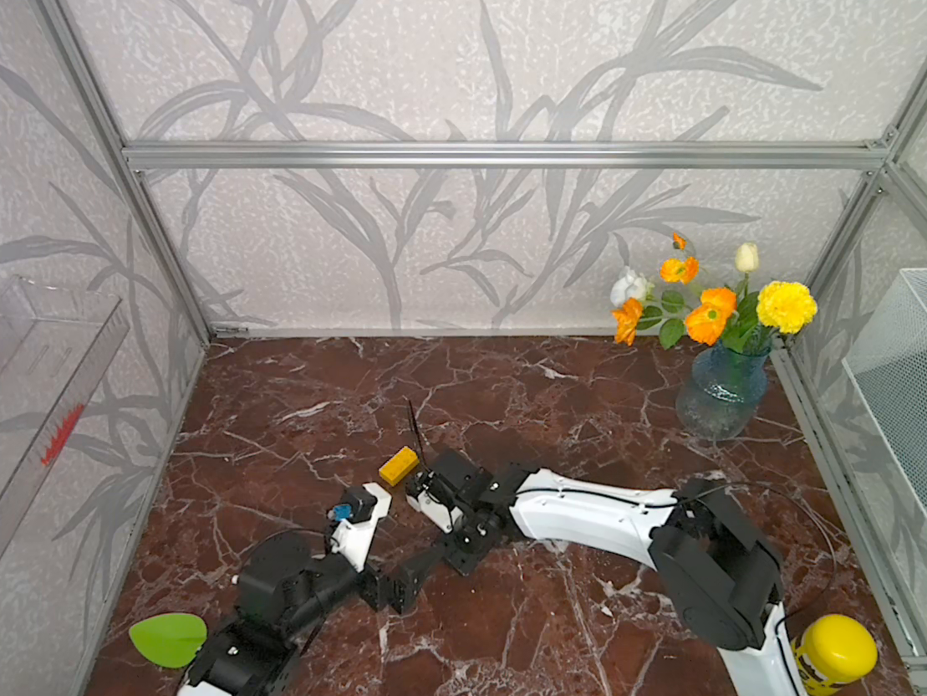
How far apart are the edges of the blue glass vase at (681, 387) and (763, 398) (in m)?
0.13
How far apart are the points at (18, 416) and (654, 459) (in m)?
0.93
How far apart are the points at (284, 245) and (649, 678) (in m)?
0.92
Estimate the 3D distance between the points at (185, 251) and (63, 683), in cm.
70.8
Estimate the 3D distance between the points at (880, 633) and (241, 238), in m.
1.18
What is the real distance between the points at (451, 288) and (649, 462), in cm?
48.8
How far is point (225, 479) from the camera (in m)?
1.03
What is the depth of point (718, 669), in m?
0.83
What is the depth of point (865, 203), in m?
1.01
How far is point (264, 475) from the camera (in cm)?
103.5
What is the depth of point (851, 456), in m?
1.10
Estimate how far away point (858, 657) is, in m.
0.74
